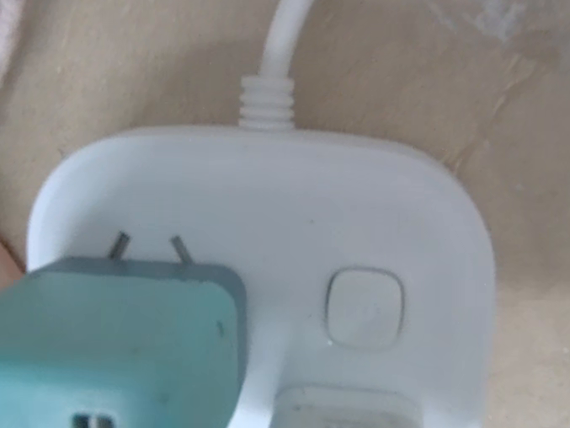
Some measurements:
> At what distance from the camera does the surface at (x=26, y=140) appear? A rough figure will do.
6 inches
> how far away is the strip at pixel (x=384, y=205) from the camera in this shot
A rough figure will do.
4 inches
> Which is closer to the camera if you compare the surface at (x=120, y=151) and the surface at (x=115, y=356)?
the surface at (x=115, y=356)
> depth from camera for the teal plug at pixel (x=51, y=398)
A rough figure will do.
3 inches
